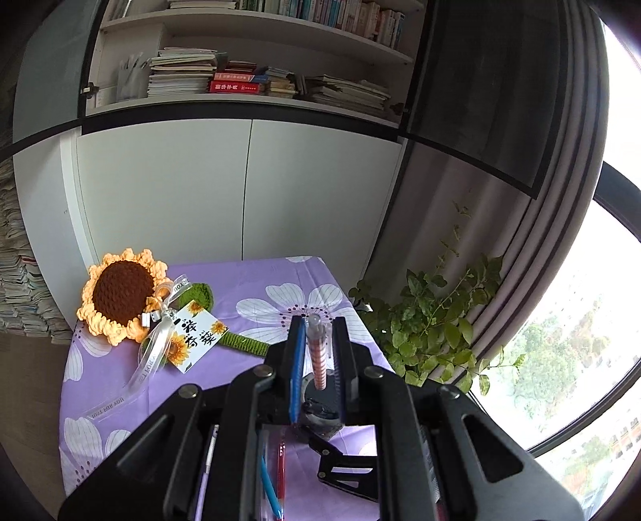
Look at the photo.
<question>Say the depth of point (373, 60). Report lengths in inches. A rough figure will do. Answer in a sentence.</question>
<answer>Point (373, 60) sits about 28 in away.</answer>
<question>how far away is point (144, 323) from the camera in this shot
Report lengths in inches. A rough figure will do. Tell me briefly.</question>
<answer>12 in, roughly.</answer>
<question>What's the range from the camera to point (286, 303)? Report lengths in inches. A rough figure will do. Answer in a sentence.</question>
<answer>It's about 19 in away.</answer>
<question>Looking at this photo, what's the depth of point (424, 311)? Report lengths in inches. A rough figure will do. Answer in a sentence.</question>
<answer>Point (424, 311) sits about 23 in away.</answer>
